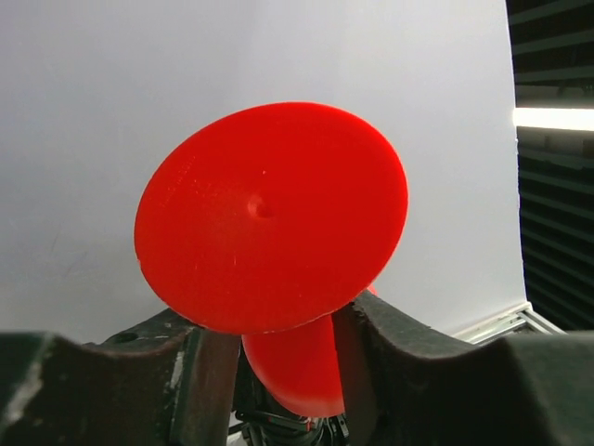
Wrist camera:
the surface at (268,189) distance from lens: 8.7 centimeters.
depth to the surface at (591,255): 246.6 centimeters.
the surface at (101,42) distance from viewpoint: 47.1 centimeters.
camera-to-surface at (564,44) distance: 201.6 centimeters.
